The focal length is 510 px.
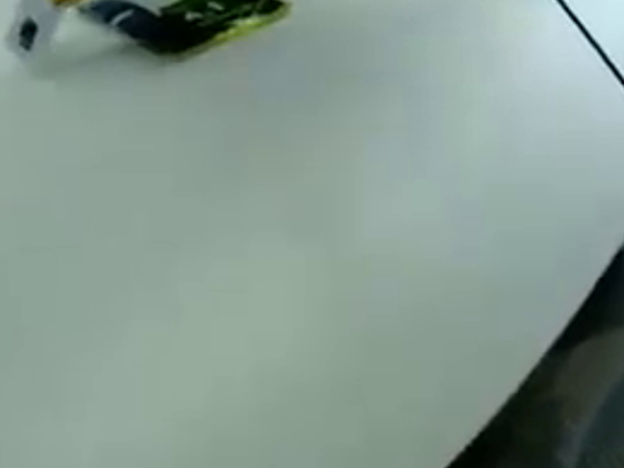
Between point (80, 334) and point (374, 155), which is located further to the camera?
point (374, 155)

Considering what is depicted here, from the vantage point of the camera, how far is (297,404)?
171 millimetres

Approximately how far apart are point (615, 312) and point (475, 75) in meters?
0.184

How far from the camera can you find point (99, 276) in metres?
0.199

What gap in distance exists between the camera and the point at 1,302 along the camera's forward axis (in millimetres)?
186

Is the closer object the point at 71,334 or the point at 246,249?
the point at 71,334

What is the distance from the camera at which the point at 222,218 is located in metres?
0.224

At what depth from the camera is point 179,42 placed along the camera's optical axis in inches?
12.72

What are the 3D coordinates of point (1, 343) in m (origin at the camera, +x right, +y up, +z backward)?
(-0.123, -0.043, -0.173)

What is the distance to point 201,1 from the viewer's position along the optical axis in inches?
14.45

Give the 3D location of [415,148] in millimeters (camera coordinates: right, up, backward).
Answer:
(56, 45, -266)

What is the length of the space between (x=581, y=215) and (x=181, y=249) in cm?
20.3

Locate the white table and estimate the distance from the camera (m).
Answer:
[234, 230], 0.220 m

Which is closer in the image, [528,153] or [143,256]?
[143,256]

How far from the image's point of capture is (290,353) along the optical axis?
0.183 m

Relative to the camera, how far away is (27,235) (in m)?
0.211

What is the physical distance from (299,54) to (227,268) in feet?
0.585

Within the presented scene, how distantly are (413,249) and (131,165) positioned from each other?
142 mm
